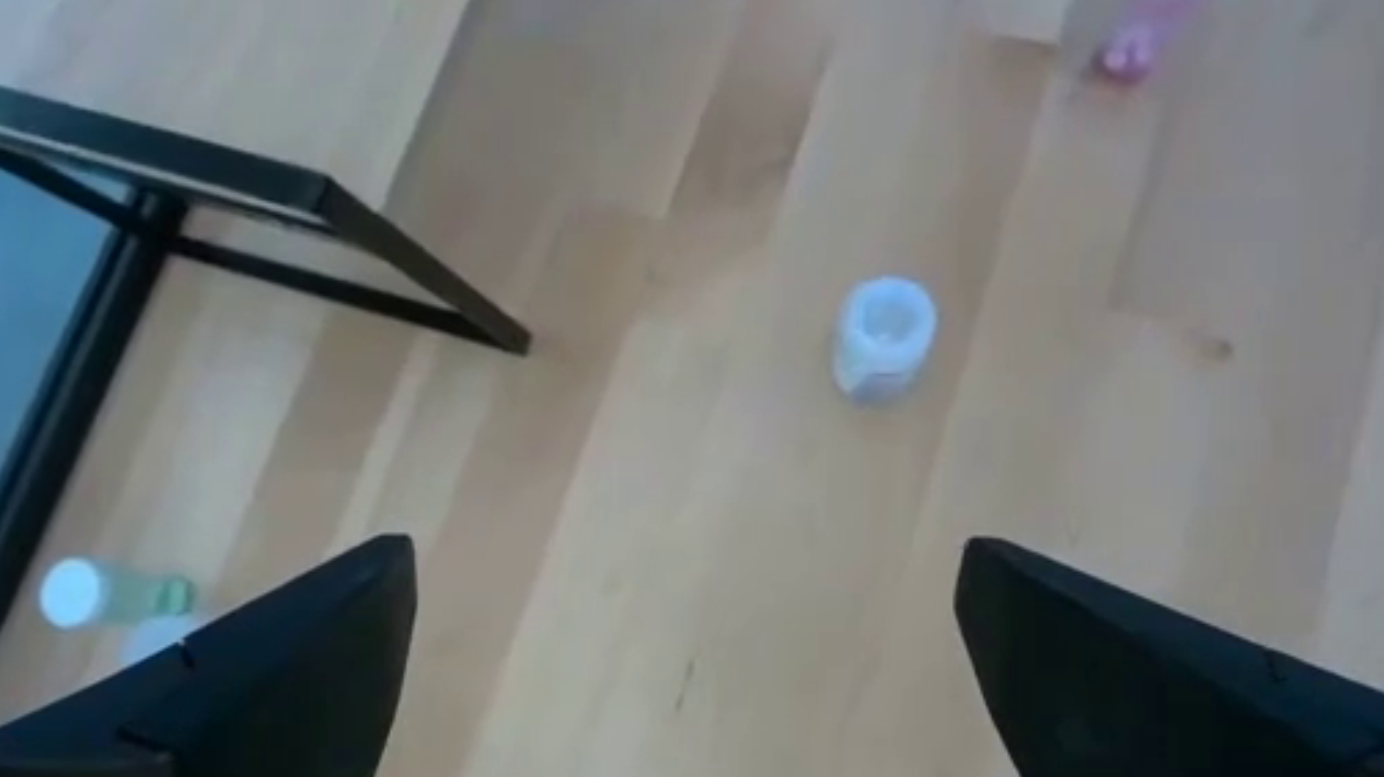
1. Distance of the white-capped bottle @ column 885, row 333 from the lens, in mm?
326 mm
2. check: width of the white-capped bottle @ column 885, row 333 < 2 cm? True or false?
false
